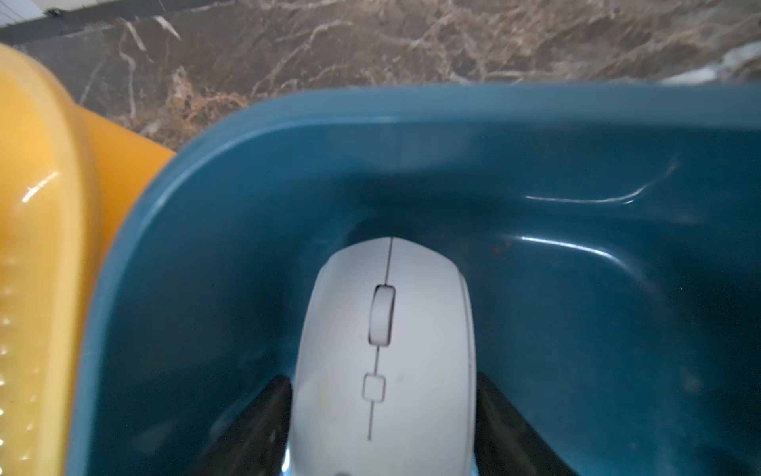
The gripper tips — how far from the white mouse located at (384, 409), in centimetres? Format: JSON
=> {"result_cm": 2.4}
